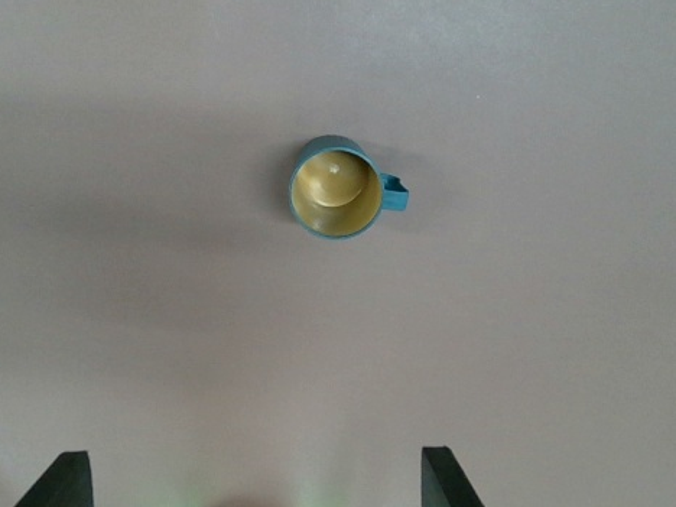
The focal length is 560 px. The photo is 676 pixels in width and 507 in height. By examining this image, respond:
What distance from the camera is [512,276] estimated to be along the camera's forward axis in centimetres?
61.3

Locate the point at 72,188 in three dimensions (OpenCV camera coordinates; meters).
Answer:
(-0.278, -0.068, 0.564)

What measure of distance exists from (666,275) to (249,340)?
0.455 meters

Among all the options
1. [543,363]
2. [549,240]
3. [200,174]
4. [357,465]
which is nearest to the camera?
[200,174]

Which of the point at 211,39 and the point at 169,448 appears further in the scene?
the point at 169,448

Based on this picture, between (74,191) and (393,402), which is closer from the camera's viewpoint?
(74,191)

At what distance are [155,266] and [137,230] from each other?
1.72 inches

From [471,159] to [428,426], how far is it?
32.0 centimetres

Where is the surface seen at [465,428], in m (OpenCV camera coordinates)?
(0.151, 0.208, 0.677)

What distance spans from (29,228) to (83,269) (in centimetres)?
7.0

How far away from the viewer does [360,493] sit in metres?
0.708

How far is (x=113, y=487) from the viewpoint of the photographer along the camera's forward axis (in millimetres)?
697

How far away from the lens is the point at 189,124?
54.7cm

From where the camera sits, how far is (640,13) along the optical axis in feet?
1.735

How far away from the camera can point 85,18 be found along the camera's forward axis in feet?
1.672

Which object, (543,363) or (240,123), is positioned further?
(543,363)

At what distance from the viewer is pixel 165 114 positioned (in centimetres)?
54.3

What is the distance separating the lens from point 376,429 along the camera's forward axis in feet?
2.217

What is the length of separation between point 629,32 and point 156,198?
1.578ft

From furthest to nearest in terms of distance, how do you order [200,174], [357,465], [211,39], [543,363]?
[357,465]
[543,363]
[200,174]
[211,39]

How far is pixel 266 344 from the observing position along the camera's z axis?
2.076 feet

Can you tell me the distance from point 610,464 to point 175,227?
587mm

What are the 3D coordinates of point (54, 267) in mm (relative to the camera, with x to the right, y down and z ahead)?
(-314, 16, 593)
